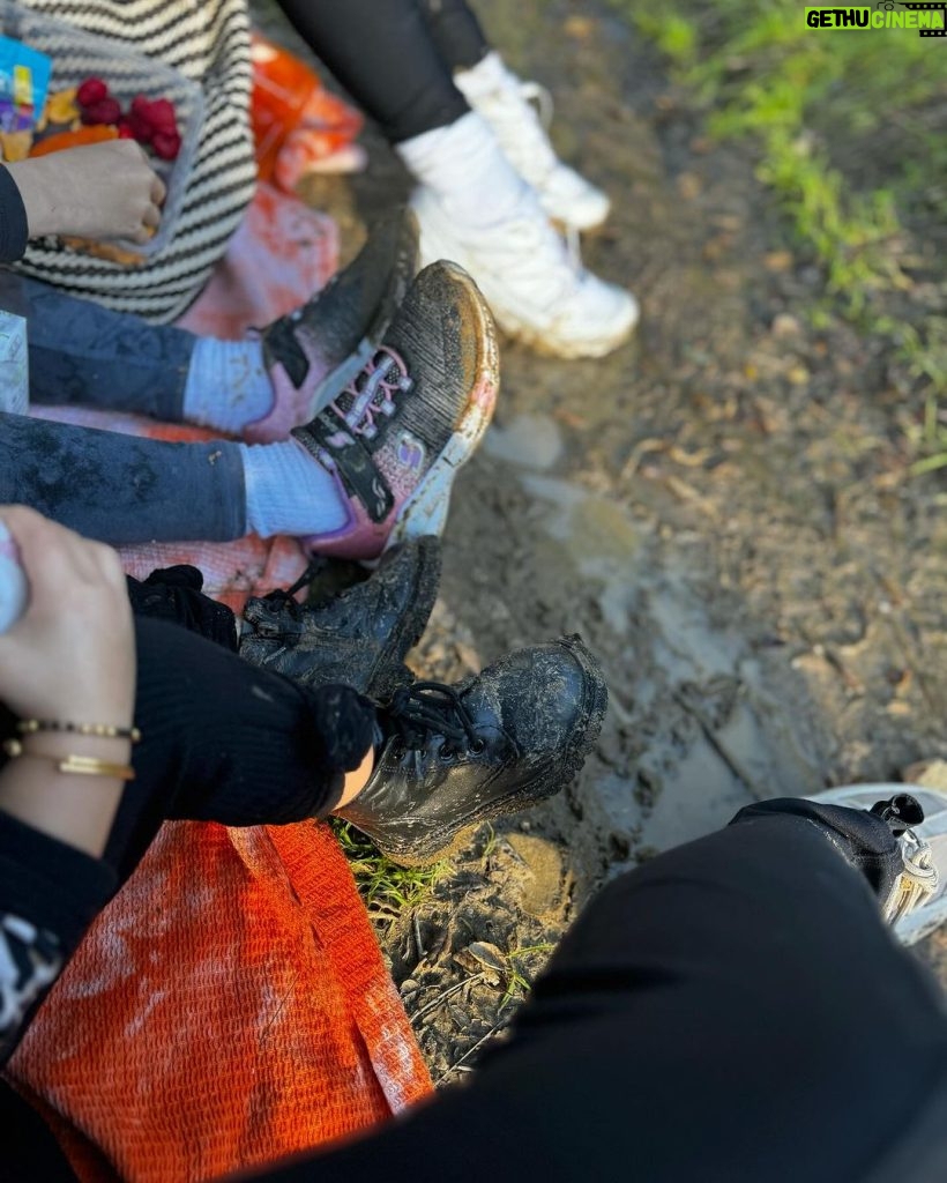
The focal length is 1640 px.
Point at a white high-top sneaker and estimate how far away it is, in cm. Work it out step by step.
Location: (530, 277)
Endpoints: (411, 199), (621, 341)
Apparent size = sqrt((621 - 411)**2 + (341 - 199)**2) = 254 px
Physical size ~ 21.0 cm
Distance = focal length * physical size / apparent size = 1640 * 21.0 / 254 = 135.6 cm
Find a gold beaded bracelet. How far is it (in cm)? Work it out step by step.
Location: (80, 729)
Endpoints: (16, 724), (141, 734)
Apparent size = sqrt((141 - 16)**2 + (734 - 724)**2) = 125 px
Physical size ~ 6.1 cm
Distance = focal length * physical size / apparent size = 1640 * 6.1 / 125 = 80.0 cm
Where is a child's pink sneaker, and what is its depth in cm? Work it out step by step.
Location: (408, 416)
Endpoints: (349, 556), (469, 277)
Apparent size = sqrt((469 - 349)**2 + (556 - 277)**2) = 304 px
Physical size ~ 20.9 cm
Distance = focal length * physical size / apparent size = 1640 * 20.9 / 304 = 112.8 cm
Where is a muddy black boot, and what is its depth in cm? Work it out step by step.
Location: (479, 748)
Endpoints: (358, 828), (597, 668)
Apparent size = sqrt((597 - 358)**2 + (828 - 668)**2) = 288 px
Physical size ~ 17.8 cm
Distance = focal length * physical size / apparent size = 1640 * 17.8 / 288 = 101.4 cm
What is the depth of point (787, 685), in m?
1.251
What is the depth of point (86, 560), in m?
0.840
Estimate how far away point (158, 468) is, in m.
1.064
